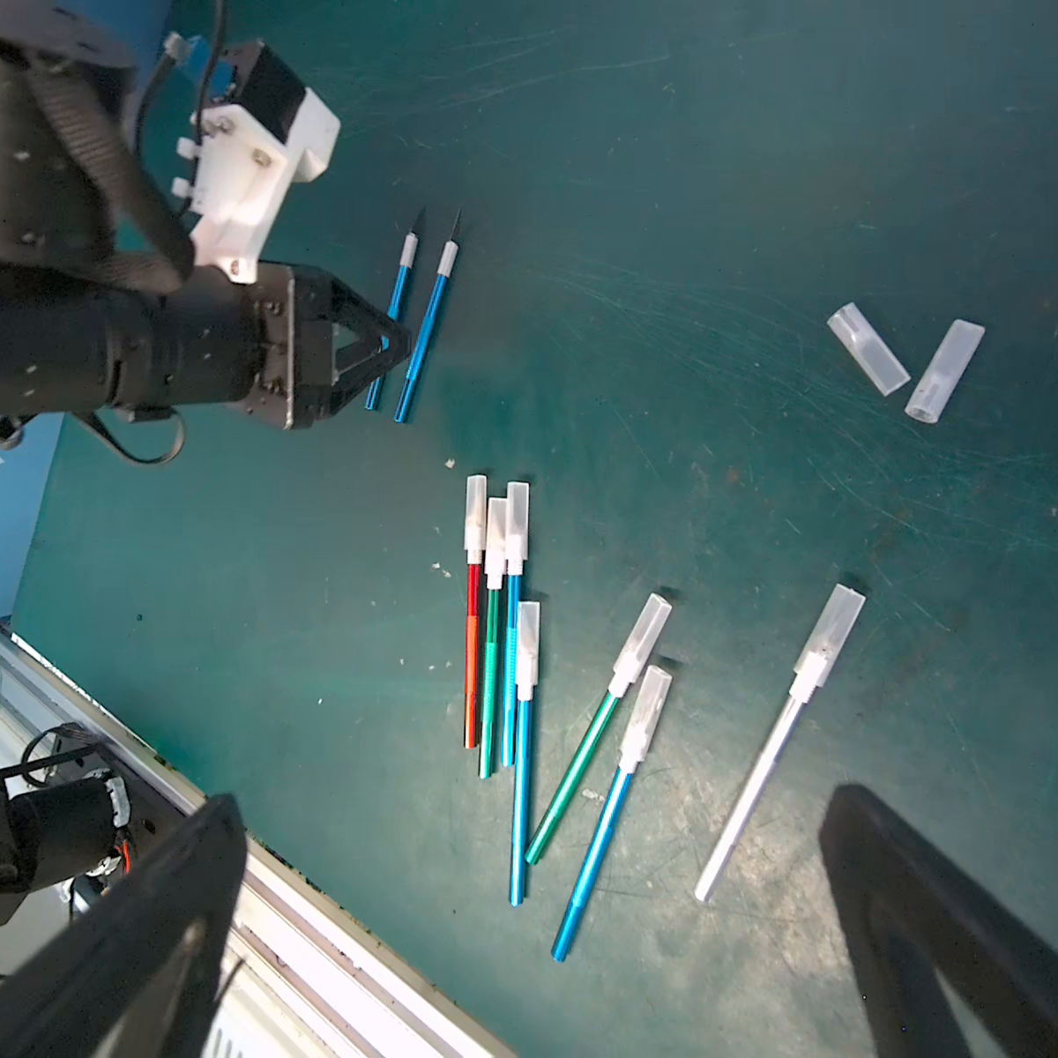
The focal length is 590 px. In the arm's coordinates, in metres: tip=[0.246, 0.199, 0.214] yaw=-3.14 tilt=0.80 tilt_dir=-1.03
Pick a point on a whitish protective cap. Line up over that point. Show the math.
Whitish protective cap: pixel (653, 619)
Going straight down, the gripper lands at: (735, 703)
Offset right in the picture ≈ -0.034 m
Offset up in the picture ≈ 0.035 m
Picture right, in the arm's axes = (cos(yaw), sin(yaw)) = (cos(-3.14), sin(-3.14)) = (-1.000, -0.002)
Picture up, in the arm's axes = (-sin(yaw), cos(yaw)) = (0.002, -1.000)
Move = offset right × picture right + offset up × picture up = -0.034 × (-1.000, -0.002) + 0.035 × (0.002, -1.000) = (0.034, -0.035) m
New position = tip + move = (0.246, 0.199) + (0.034, -0.035) = (0.280, 0.164) m
Length of the move = √(0.034² + (-0.035)²) = 0.049 m
Already lined up (within 0.02 m)? 0.049 ≥ 0.02, so no
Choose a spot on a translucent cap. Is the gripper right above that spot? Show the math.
Translucent cap: pixel (517, 487)
Going straight down, the gripper lands at: (735, 703)
Offset right in the picture ≈ -0.109 m
Offset up in the picture ≈ 0.103 m
Picture right, in the arm's axes = (cos(yaw), sin(yaw)) = (cos(-3.14), sin(-3.14)) = (-1.000, -0.002)
Picture up, in the arm's axes = (-sin(yaw), cos(yaw)) = (0.002, -1.000)
Move = offset right × picture right + offset up × picture up = -0.109 × (-1.000, -0.002) + 0.103 × (0.002, -1.000) = (0.109, -0.103) m
New position = tip + move = (0.246, 0.199) + (0.109, -0.103) = (0.355, 0.096) m
Length of the move = √(0.109² + (-0.103)²) = 0.150 m
Lined up (within 0.02 m)? 0.150 ≥ 0.02, so no
